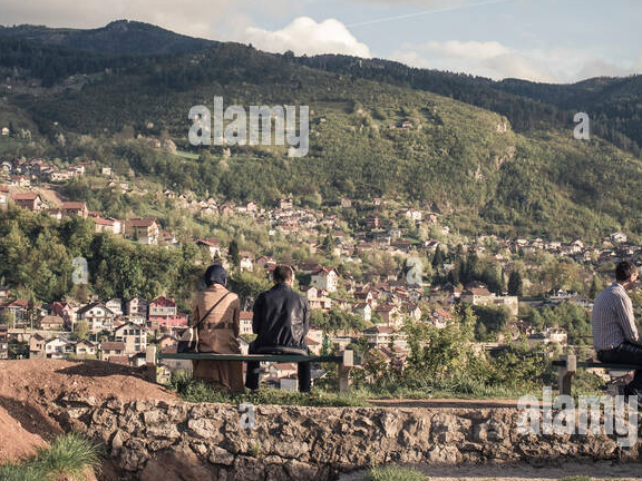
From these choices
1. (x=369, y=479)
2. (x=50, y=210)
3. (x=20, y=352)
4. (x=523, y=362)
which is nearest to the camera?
(x=369, y=479)

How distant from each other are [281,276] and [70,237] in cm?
5685

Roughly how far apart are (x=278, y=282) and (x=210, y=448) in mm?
2254

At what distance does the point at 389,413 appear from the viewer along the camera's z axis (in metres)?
9.10

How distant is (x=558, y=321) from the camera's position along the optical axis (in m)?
58.7

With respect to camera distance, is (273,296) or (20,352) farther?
(20,352)

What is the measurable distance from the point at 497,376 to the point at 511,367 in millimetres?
1013

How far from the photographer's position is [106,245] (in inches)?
2464

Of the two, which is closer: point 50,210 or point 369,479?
point 369,479

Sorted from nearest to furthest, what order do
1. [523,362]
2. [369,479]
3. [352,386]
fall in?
1. [369,479]
2. [352,386]
3. [523,362]

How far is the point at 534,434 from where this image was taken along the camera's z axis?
931 centimetres

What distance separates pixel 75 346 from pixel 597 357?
99.5ft

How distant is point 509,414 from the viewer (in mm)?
9360

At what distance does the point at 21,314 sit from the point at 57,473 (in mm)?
39806

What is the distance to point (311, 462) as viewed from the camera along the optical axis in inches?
334

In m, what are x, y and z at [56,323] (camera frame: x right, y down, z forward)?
(-14.50, 4.52, 44.88)

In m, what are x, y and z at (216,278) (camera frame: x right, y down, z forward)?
(-1.20, 0.43, 9.50)

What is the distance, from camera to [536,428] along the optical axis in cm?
935

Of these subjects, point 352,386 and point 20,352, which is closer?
point 352,386

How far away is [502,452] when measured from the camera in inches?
361

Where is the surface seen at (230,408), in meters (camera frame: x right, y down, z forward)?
(-0.95, 1.71, 8.64)

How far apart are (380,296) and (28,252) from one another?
25.8 meters

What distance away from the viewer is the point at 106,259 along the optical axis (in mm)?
60943
